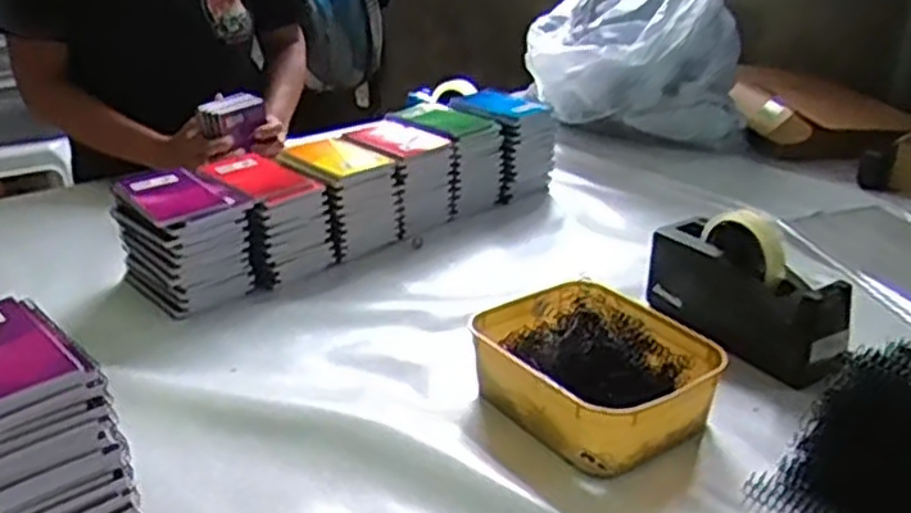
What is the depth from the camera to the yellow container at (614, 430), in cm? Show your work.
Opposite edges: (473, 315), (698, 432)
Real size across the view ≈ 22.3 cm
Size in pixels = √((698 - 473)² + (432 - 315)²) = 254 px
Focal length ≈ 830 px
Depth = focal length × real size / size in pixels = 830 × 22.3 / 254 = 72.9 cm
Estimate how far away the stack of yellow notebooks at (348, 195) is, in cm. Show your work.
Opposite edges: (322, 139), (385, 245)
Real size across the view ≈ 15.6 cm
Size in pixels = √((385 - 322)² + (245 - 139)²) = 123 px
Depth = focal length × real size / size in pixels = 830 × 15.6 / 123 = 105.3 cm
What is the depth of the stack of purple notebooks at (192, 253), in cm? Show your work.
Opposite edges: (183, 169), (183, 318)
Real size across the view ≈ 16.7 cm
Size in pixels = 318 - 169 = 149 px
Depth = focal length × real size / size in pixels = 830 × 16.7 / 149 = 93.0 cm
